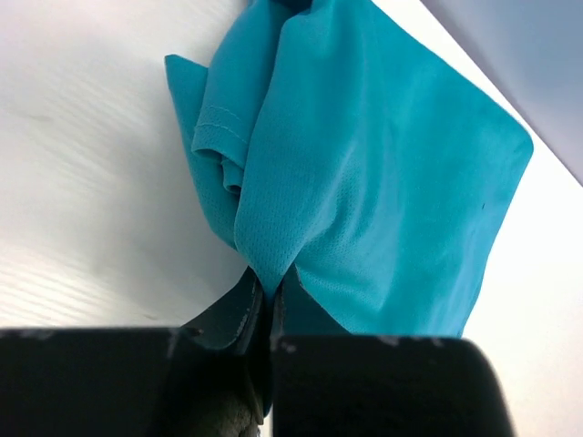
What depth does the camera see the surface at (384, 354) at?
Answer: From the lens, the surface at (384, 354) is about 3.2 centimetres away.
Give an estimate of the distance between the surface at (480, 118) and the surface at (384, 354).
Answer: The surface at (384, 354) lies at a distance from the surface at (480, 118) of about 26.5 centimetres.
Which sits further from the lens, the surface at (480, 118) or the surface at (178, 71)?
Answer: Of the surface at (178, 71) and the surface at (480, 118), the more remote from the camera is the surface at (480, 118).
Tell me the distance from the viewpoint to the surface at (519, 86).
Answer: From the viewpoint of this photo, the surface at (519, 86) is 25.8 centimetres away.
Depth to the surface at (516, 294), please.
Answer: From the viewpoint of this photo, the surface at (516, 294) is 31.3 centimetres away.
